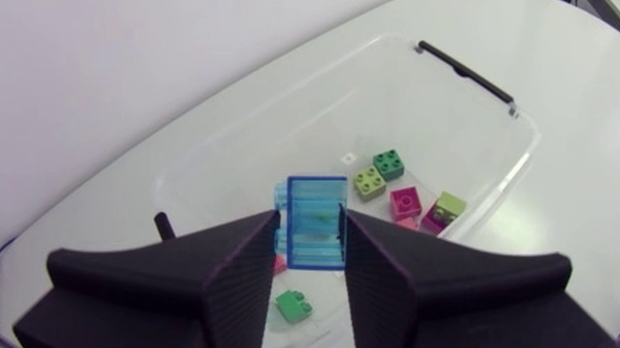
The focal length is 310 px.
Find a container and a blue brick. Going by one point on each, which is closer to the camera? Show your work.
Container: pixel (294, 93), depth ≈ 27.5 cm
Blue brick: pixel (315, 222), depth ≈ 10.8 cm
Compare the depths: 10.8 < 27.5
Answer: blue brick
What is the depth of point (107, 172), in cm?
49.4
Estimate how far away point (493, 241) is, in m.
0.318
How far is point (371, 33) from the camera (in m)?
0.597
